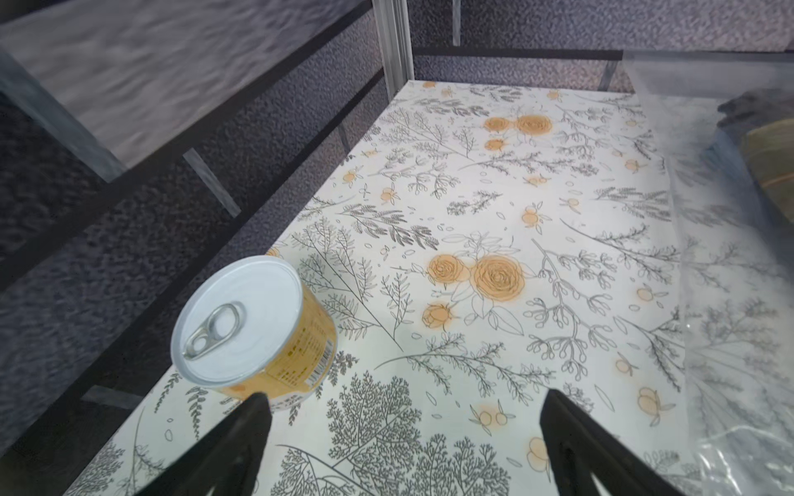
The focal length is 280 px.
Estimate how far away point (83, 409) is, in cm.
20.4
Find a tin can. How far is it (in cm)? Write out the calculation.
Location: (245, 327)
Opposite edges: (187, 303), (334, 354)
Apparent size = sqrt((334 - 187)^2 + (354 - 303)^2) = 156 px
Physical size ≈ 9.4 cm
Distance = focal length * physical size / apparent size = 280 * 9.4 / 156 = 16.9 cm
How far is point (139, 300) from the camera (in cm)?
22.4
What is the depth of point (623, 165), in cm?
26.5
